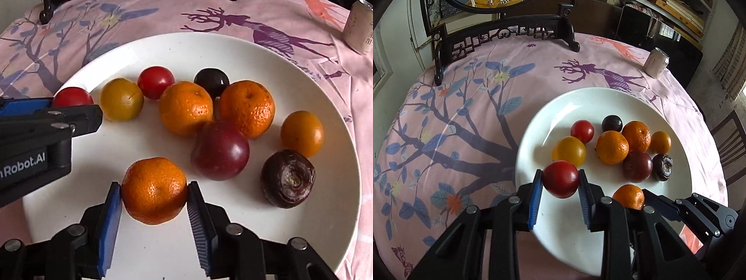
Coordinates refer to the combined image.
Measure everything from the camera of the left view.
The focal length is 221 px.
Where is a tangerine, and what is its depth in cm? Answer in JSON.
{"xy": [154, 191], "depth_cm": 11.5}
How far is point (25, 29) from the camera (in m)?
0.37
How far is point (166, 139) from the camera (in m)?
0.17
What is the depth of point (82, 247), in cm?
6.9
